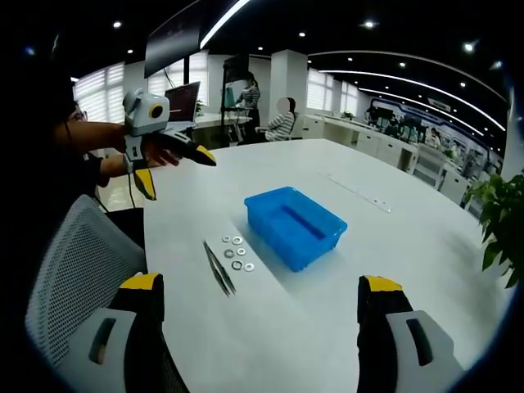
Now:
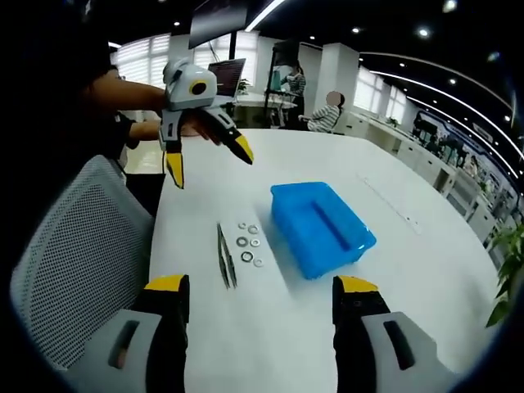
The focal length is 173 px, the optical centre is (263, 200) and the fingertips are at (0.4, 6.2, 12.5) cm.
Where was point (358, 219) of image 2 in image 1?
[327, 211]
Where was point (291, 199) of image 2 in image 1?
[264, 207]
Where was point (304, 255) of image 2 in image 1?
[287, 252]
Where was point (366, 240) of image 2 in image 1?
[338, 227]
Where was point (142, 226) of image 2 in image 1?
[136, 259]
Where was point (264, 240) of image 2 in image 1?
[248, 247]
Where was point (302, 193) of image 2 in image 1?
[272, 200]
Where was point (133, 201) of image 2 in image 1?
[122, 236]
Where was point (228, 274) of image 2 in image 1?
[225, 283]
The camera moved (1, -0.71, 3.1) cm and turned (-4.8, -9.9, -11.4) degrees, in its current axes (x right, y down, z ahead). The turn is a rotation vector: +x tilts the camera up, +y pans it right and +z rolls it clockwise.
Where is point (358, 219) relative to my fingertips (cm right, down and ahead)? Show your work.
In image 1: (327, 211)
Lens distortion: too large to triangulate
Depth ≈ 25.6 cm
Right of the camera ≈ 15.8 cm
Down from the camera ≈ 3.1 cm
Offset = (right, down, depth) - fingertips = (15.8, 3.1, 25.6) - (0.4, 6.2, 12.5) = (15.4, -3.1, 13.1) cm
Is that point where the fingertips would close? no
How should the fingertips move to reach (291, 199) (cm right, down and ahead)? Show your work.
In image 1: (264, 207)
Lens distortion: small
With the camera's turn undone = (264, 207) rotated by (4.8, 9.9, 11.4) degrees = (294, 196)
Parallax in x = 294 - 291 = 3 px, too small to triangulate
Depth ≈ 33.2 cm
Right of the camera ≈ 5.5 cm
Down from the camera ≈ -0.1 cm
Offset = (right, down, depth) - fingertips = (5.5, -0.1, 33.2) - (0.4, 6.2, 12.5) = (5.1, -6.3, 20.7) cm
Is that point where the fingertips would close? no
